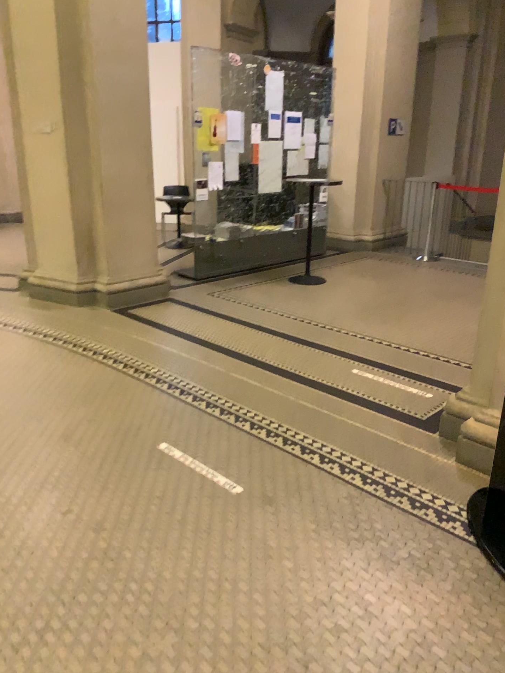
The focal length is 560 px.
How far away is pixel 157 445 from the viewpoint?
2.93 m

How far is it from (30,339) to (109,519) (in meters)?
2.43

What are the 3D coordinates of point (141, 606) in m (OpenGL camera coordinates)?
(-0.37, -0.91, -1.91)

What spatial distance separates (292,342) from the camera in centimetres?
444

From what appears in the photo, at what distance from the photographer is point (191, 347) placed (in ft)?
14.1

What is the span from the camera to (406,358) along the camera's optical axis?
4.10 metres

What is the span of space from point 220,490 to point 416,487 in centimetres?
89

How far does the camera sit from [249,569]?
208 cm

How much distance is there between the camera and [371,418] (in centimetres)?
322

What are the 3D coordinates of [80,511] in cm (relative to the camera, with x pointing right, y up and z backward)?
(-72, -74, -238)

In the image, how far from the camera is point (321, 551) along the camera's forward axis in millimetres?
2179

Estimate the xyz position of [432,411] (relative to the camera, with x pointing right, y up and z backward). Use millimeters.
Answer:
(1047, -435, -3289)

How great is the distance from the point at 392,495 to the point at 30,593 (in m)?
1.52

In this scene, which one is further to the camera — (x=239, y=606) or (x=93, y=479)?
(x=93, y=479)

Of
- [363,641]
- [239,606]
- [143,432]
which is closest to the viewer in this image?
[363,641]

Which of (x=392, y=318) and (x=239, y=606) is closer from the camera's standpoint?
(x=239, y=606)

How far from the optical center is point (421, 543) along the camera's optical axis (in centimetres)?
223

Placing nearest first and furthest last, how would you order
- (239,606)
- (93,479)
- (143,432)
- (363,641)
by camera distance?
(363,641), (239,606), (93,479), (143,432)

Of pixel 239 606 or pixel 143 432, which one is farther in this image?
pixel 143 432

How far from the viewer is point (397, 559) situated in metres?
2.14

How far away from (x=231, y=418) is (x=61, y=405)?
1.01 metres

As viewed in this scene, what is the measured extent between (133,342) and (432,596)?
298 cm

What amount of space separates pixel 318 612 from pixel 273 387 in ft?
6.08
